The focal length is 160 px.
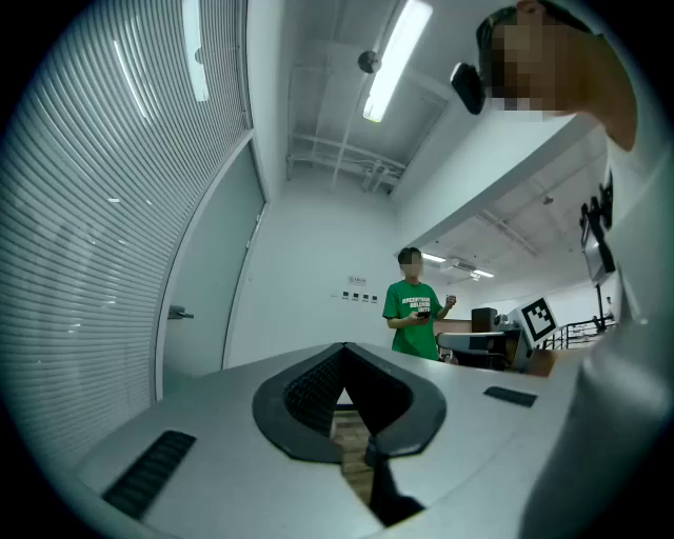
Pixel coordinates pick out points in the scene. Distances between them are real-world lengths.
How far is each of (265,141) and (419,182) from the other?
1909 mm

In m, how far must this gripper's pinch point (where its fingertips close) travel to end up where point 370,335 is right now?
1.953

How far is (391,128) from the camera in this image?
1.636 meters

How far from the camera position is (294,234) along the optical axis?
6.443 feet

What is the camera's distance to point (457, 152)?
3.894ft

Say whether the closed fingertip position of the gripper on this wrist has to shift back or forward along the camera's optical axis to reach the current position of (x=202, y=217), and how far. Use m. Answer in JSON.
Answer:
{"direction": "forward", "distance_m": 0.686}

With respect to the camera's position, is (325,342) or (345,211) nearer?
(325,342)

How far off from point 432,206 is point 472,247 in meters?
3.068

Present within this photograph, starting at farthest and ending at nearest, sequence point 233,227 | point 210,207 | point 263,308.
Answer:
point 263,308, point 233,227, point 210,207

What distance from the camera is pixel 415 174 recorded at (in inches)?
77.44

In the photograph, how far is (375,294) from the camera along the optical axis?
2014mm

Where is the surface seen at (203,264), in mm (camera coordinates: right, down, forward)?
(-932, -26, 918)

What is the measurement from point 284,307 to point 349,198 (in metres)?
1.806

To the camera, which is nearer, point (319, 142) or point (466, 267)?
point (319, 142)

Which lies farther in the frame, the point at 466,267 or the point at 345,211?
the point at 466,267

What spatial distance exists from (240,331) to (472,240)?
15.801 feet

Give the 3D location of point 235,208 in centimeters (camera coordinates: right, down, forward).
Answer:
(-86.3, -50.5, 116.4)

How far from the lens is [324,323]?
1.777 metres

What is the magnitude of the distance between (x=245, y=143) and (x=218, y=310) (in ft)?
4.465

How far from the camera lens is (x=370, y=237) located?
87.13 inches

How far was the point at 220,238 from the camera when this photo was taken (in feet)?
3.489

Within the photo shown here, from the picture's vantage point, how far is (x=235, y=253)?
1349 mm

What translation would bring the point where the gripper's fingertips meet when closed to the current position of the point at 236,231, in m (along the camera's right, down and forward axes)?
(-0.924, -0.394, 1.172)

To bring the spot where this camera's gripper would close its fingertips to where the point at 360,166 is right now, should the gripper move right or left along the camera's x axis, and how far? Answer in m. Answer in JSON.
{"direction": "right", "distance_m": 0.330}

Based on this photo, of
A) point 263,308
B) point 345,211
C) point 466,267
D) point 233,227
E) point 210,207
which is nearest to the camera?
point 210,207

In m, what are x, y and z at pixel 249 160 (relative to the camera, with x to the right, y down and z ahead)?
(-0.759, -0.929, 1.106)

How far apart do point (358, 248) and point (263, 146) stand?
1.599 m
